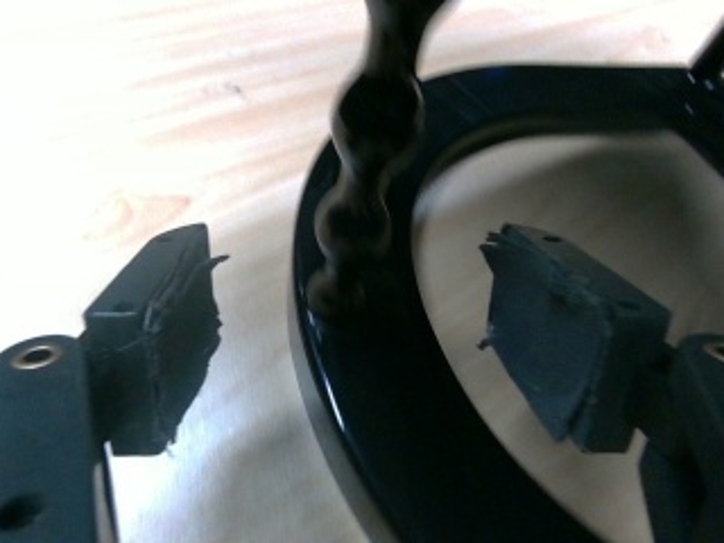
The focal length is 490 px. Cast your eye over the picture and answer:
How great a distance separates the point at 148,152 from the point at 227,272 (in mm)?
67

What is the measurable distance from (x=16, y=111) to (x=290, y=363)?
0.512ft

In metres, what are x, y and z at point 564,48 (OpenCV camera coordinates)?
(0.113, -0.125, 0.284)

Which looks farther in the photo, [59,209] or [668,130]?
[668,130]

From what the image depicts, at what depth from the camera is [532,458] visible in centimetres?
14.1

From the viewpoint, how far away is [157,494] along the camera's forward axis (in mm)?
117

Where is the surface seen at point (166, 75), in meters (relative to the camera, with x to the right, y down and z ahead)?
(-0.089, -0.089, 0.216)

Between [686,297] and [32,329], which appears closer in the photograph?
[32,329]

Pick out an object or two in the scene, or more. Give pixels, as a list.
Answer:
- turned post (367, 148)
- glossy black base ring (340, 385)

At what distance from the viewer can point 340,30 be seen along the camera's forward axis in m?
0.261

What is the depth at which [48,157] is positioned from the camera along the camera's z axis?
0.176 m

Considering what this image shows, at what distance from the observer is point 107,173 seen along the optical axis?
0.175 metres

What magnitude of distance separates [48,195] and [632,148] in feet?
0.813

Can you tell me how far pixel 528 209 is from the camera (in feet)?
0.659

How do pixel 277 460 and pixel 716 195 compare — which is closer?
pixel 277 460

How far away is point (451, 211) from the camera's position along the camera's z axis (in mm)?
194

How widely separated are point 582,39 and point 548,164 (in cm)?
12.5

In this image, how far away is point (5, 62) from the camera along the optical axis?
0.668ft
